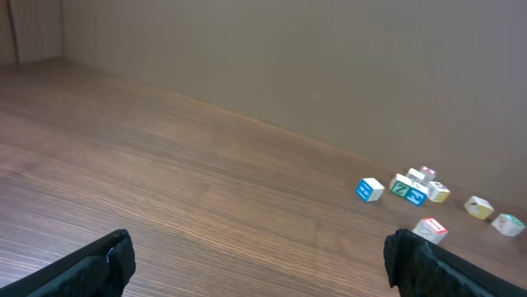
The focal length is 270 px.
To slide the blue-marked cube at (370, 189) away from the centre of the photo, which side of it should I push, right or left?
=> Left
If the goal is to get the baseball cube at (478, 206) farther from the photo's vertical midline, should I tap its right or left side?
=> Left
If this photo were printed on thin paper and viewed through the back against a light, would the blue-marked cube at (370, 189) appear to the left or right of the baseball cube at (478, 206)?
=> Right
